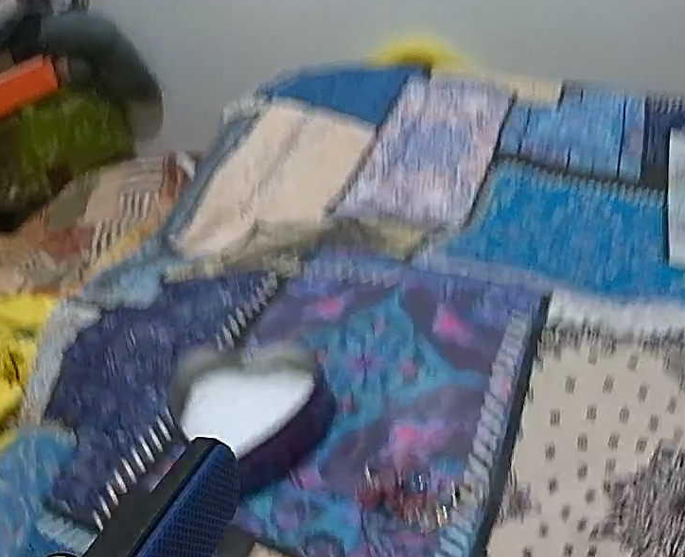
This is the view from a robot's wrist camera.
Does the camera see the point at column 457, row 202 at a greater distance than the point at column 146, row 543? Yep.
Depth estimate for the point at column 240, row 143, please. It's about 79cm away.
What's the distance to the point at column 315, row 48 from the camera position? Close to 159cm.
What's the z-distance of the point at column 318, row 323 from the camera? 42cm, roughly.
